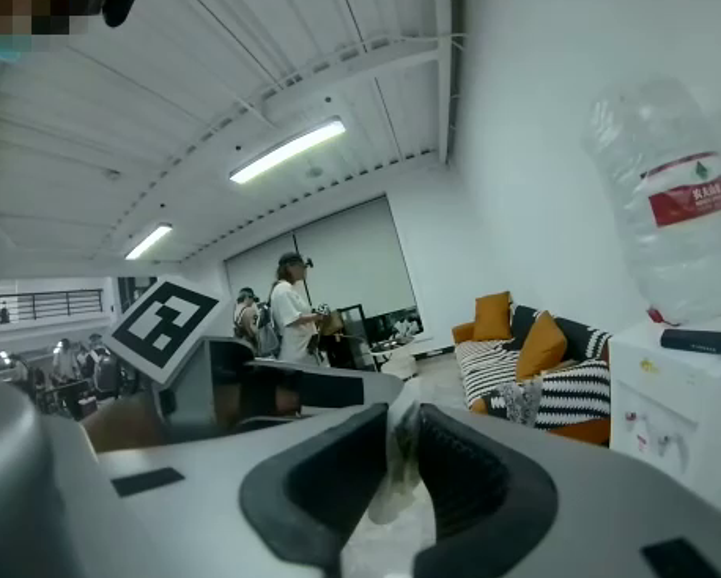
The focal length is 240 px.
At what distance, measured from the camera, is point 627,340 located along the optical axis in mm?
306

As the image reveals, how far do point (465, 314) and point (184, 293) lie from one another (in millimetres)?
3142

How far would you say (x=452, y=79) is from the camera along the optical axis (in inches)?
64.56

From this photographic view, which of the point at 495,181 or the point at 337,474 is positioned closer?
the point at 337,474

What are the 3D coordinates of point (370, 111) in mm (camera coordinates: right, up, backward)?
(39, 1759, -2068)

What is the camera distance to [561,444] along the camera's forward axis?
1.94 inches

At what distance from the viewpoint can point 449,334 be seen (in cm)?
300.6

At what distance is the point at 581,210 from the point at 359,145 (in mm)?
2539

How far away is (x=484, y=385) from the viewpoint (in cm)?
123.3

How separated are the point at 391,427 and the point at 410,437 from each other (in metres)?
0.010

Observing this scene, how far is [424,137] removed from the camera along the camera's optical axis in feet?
8.672

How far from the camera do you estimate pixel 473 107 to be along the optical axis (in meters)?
1.554

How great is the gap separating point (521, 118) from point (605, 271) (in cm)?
92.9

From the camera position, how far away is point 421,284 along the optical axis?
313.4cm

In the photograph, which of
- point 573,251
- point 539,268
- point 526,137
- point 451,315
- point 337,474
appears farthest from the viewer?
point 451,315

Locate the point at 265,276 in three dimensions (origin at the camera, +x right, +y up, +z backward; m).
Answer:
(-1.656, 0.217, -4.139)

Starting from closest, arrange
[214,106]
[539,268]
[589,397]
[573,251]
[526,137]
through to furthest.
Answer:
[589,397] → [573,251] → [526,137] → [539,268] → [214,106]

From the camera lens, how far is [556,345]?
0.812 m

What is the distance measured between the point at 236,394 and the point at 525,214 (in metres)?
1.737

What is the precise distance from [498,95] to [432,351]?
292.5 centimetres

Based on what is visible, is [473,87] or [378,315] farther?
[378,315]

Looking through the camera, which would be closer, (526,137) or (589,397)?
(589,397)

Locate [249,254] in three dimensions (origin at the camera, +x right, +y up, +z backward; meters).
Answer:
(-2.000, 0.613, -4.224)
